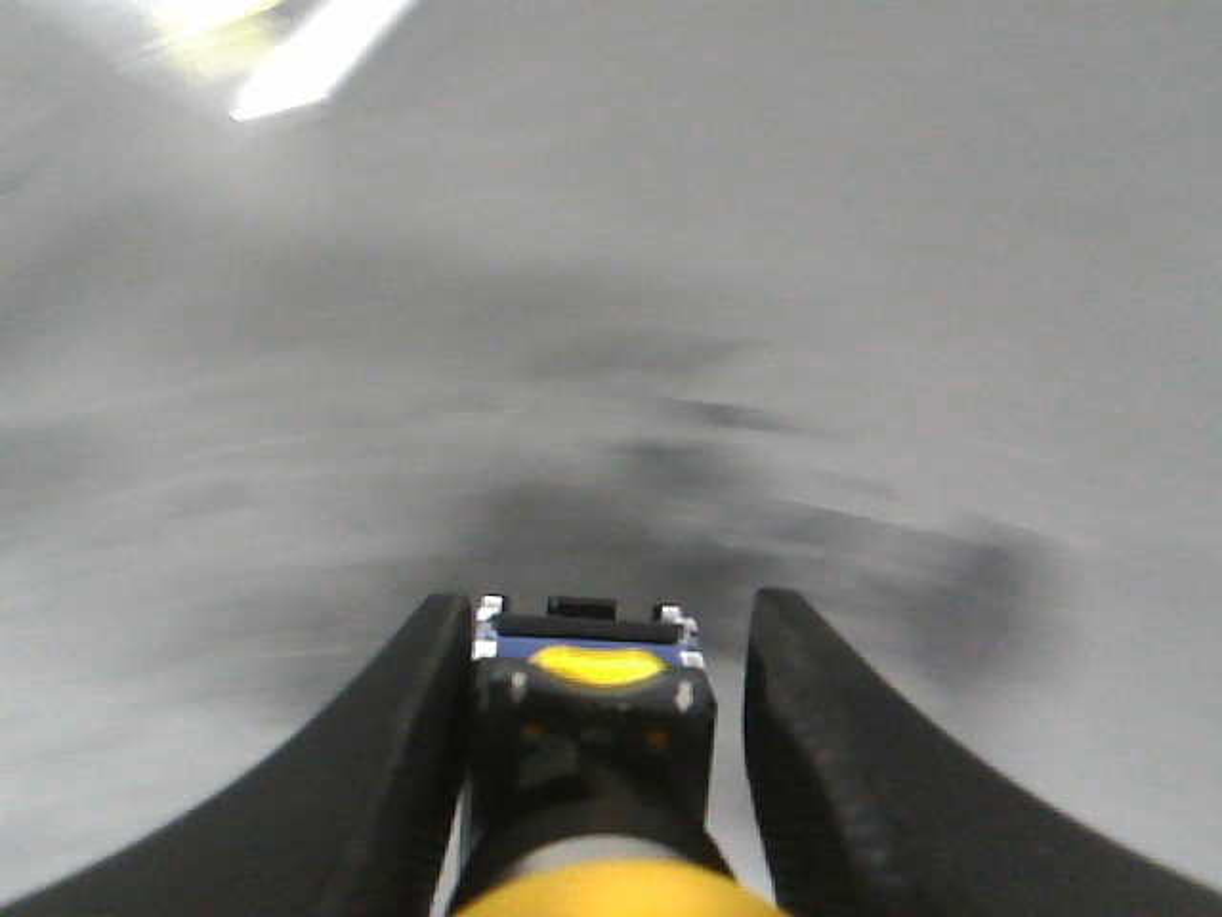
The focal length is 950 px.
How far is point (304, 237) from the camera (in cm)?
26.3
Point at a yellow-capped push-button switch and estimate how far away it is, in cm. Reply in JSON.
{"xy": [575, 663], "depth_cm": 10.7}
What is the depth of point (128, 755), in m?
0.216
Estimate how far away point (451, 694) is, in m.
0.102
